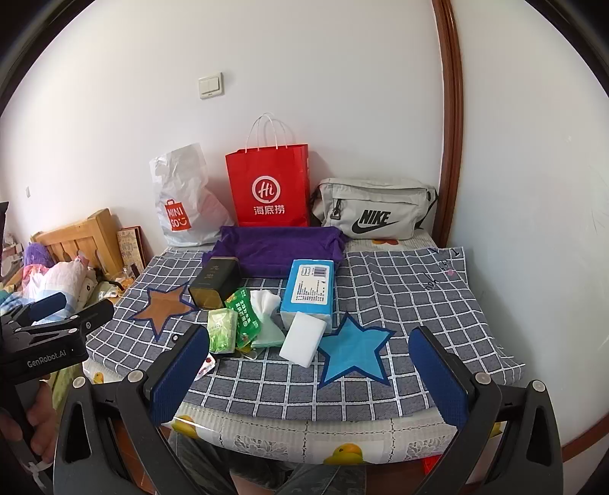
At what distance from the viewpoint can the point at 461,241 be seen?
681 millimetres

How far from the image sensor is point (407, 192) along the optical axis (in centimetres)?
64.6

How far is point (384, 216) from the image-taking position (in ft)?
2.153

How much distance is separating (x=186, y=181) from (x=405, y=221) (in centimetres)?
65.2

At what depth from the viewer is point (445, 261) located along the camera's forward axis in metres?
0.572

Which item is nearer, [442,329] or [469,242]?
[442,329]

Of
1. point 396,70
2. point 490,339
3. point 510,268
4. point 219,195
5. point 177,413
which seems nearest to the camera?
point 177,413

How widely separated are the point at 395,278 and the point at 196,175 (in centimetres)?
60.1

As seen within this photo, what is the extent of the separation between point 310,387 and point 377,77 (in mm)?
840

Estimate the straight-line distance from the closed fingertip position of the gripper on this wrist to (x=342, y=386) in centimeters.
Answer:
25.1

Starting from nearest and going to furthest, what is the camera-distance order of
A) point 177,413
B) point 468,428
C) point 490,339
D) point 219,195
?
point 468,428, point 177,413, point 490,339, point 219,195

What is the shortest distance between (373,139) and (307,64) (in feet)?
1.097

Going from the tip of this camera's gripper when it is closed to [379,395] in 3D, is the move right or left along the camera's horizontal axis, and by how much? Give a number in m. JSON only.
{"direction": "right", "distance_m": 0.106}

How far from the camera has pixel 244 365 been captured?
1.181 feet

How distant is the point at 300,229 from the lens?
70.4cm

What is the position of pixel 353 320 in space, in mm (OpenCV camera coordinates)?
(86, 117, 438)

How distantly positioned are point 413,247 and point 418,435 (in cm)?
52.9

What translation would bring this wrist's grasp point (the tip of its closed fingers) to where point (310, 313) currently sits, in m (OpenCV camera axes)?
(0.000, 0.056, 0.260)

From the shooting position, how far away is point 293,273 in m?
0.481

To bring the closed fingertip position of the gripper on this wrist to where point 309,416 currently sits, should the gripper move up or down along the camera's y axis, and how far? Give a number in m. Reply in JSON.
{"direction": "down", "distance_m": 0.186}

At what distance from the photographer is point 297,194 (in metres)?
0.664

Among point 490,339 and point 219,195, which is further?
point 219,195

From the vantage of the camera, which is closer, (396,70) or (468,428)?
(468,428)

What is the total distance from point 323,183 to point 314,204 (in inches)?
3.33

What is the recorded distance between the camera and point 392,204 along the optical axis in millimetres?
649

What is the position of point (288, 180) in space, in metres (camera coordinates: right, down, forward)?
(-0.060, -0.225, 0.641)

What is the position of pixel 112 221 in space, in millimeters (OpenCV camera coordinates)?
(-954, -183, 825)
